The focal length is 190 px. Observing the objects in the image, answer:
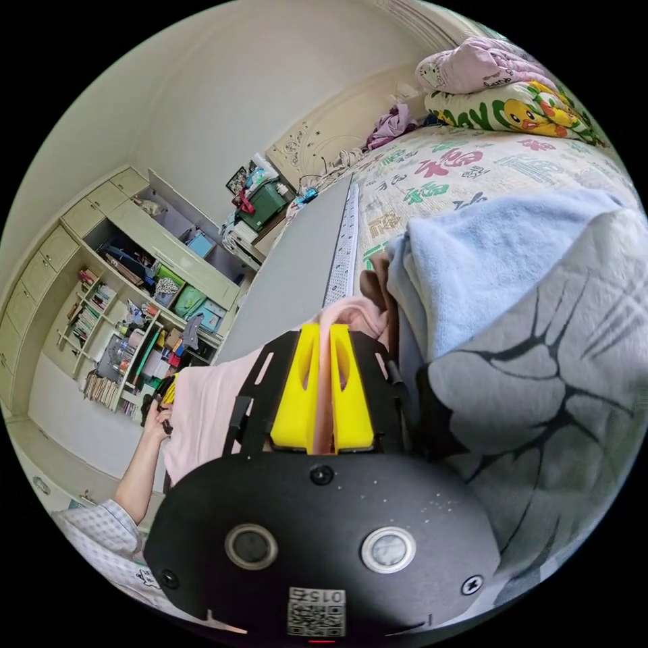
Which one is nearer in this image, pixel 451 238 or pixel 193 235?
pixel 451 238

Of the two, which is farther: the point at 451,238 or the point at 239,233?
the point at 239,233

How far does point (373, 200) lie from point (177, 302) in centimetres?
282.4

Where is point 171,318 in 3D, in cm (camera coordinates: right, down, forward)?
(-199.9, -15.2, 206.3)

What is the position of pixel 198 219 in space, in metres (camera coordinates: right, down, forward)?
(-1.999, -1.803, 2.389)

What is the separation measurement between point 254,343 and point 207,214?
307.1cm

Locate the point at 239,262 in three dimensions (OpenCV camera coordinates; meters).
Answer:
(-1.524, -1.243, 3.190)

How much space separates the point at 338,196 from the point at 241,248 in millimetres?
1786

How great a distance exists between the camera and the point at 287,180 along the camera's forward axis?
1.847m

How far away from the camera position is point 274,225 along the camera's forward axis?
1.854 metres

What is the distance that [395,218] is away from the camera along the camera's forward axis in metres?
0.399

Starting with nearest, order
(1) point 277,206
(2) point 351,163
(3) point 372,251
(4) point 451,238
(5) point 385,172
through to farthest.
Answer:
(4) point 451,238 → (3) point 372,251 → (5) point 385,172 → (2) point 351,163 → (1) point 277,206

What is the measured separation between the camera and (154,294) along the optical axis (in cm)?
195.0

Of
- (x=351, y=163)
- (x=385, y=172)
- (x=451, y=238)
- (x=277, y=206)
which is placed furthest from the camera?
(x=277, y=206)

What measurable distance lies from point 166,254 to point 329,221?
8.913ft

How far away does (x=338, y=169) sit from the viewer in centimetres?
133.2

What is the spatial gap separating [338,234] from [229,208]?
2.664m

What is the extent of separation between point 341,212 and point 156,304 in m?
2.535

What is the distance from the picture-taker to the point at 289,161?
1659 millimetres

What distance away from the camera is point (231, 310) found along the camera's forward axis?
2819mm

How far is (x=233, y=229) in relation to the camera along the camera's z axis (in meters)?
1.978

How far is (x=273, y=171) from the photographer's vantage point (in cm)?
175.5

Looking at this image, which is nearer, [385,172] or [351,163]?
[385,172]
